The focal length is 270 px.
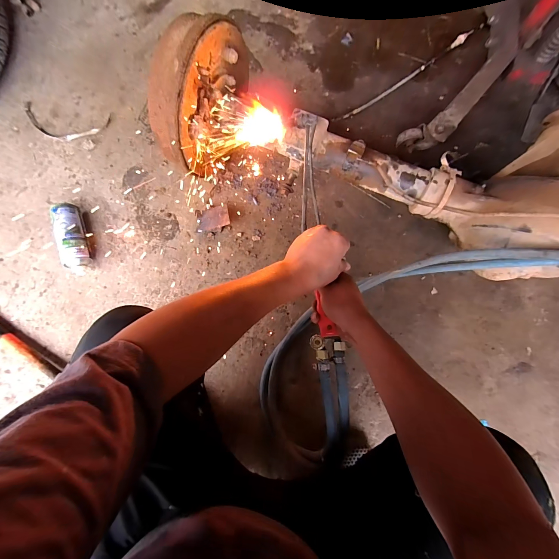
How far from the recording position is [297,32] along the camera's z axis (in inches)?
31.75

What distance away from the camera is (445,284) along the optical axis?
708 mm

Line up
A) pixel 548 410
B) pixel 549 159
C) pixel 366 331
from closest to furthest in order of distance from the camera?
pixel 366 331, pixel 549 159, pixel 548 410

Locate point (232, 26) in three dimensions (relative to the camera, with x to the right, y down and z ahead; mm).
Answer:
(-91, -491, 525)

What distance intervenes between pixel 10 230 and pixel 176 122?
0.593 metres

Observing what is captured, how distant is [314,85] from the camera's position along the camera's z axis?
31.11 inches

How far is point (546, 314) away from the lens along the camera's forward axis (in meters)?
0.690

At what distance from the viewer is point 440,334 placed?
68.9 cm

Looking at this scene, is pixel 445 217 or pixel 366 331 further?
pixel 445 217

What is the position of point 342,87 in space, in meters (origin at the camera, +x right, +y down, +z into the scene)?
(0.185, -0.560, 0.787)

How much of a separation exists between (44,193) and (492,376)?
4.196 feet

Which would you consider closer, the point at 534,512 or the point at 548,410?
the point at 534,512

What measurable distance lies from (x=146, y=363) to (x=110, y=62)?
974mm

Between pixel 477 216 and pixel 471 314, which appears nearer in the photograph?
pixel 477 216

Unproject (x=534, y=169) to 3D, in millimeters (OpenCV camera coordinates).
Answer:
(489, -211, 518)

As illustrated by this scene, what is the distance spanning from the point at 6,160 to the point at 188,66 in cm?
67.2

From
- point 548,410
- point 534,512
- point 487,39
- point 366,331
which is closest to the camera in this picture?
point 534,512

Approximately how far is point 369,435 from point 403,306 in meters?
0.328

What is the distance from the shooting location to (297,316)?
70.3 centimetres

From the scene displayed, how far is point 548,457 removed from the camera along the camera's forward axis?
628mm

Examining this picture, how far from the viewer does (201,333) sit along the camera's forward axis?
30.2cm

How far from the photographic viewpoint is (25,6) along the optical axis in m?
0.794

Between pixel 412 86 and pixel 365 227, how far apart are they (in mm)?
449
